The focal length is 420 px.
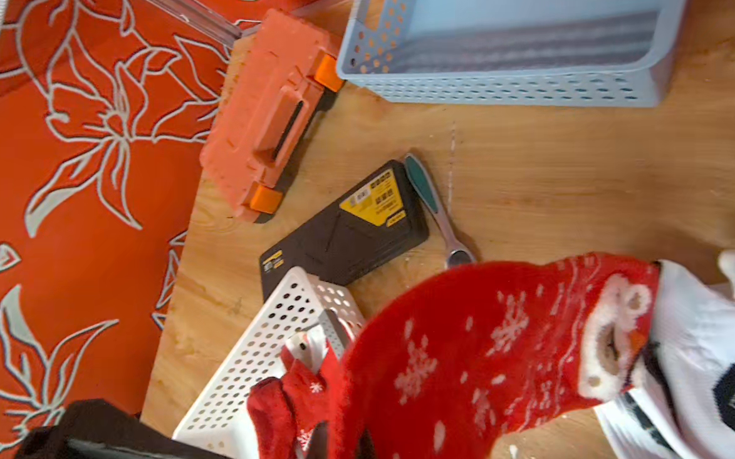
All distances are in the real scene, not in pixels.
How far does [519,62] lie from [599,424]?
29.1 centimetres

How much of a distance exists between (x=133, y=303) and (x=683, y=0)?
2.824 feet

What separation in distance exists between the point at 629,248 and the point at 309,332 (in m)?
0.335

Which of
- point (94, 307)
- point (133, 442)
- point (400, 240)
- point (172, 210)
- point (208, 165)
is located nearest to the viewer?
point (133, 442)

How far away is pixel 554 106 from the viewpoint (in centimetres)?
37.3

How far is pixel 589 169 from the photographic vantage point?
1.155ft

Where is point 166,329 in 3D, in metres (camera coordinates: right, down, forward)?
(-0.375, 0.170, 0.766)

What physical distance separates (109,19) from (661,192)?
827 millimetres

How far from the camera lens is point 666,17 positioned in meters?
0.259

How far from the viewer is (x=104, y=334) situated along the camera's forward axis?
746 mm

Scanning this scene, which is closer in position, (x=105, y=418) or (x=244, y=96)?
(x=105, y=418)

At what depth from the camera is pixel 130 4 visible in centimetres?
71.5

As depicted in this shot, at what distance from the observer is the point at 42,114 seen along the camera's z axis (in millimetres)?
639

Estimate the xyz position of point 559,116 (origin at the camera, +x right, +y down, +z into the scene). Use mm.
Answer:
(166, -94, 375)

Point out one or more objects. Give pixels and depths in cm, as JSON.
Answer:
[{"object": "black case", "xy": [344, 230], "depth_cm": 48.3}]

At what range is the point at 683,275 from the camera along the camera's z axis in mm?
274

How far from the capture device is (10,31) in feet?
1.954

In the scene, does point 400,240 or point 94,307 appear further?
point 94,307
